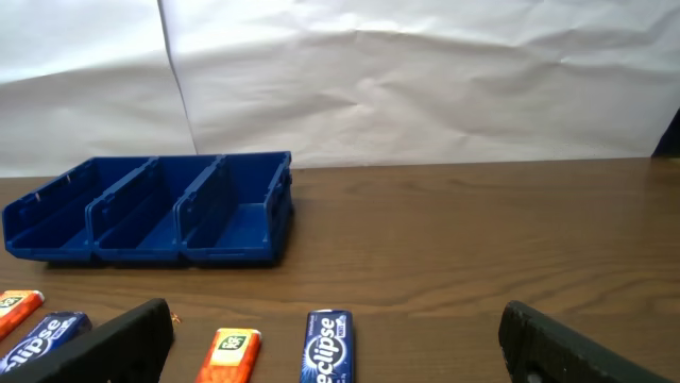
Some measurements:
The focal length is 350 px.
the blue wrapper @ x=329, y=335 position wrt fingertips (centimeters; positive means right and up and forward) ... -0.9, -15.4, 11.6
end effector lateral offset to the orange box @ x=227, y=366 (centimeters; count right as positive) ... -8.6
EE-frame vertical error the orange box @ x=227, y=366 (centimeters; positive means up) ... -16.7
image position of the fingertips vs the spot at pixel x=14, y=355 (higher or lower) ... higher
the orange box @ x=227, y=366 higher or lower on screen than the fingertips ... lower
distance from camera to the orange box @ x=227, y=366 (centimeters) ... 26.5
